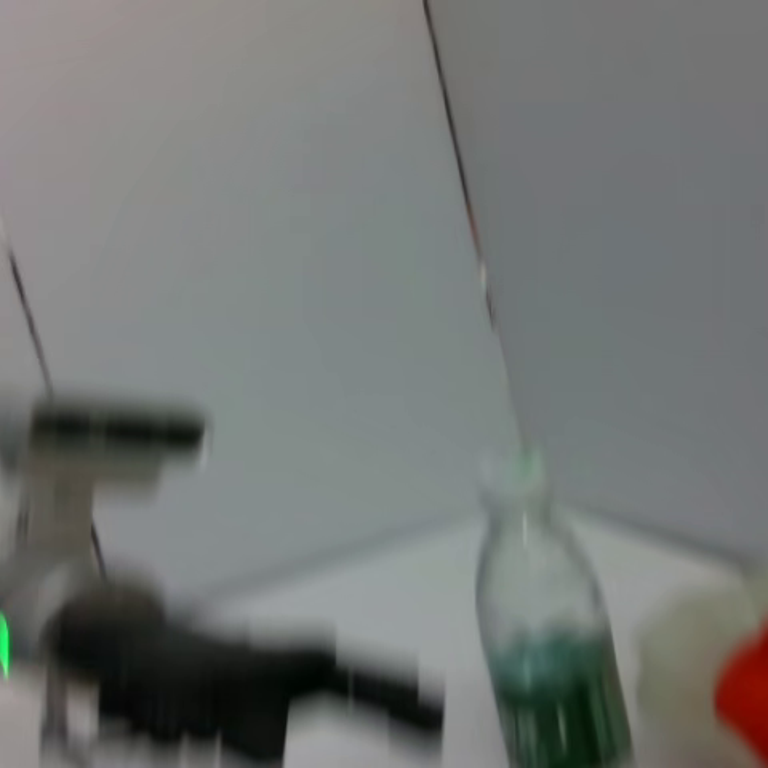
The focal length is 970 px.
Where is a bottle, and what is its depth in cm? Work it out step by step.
Position in the image: (548, 644)
Endpoints: (481, 628), (601, 603)
Size in pixels = sqrt((601 - 481)^2 + (628 - 603)^2) = 123 px
Real size ≈ 5.5 cm
Distance from the camera = focal length * real size / size in pixels = 970 * 5.5 / 123 = 43.4 cm
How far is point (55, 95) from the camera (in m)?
0.763
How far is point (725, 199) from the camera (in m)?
0.618
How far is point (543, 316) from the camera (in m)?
0.847
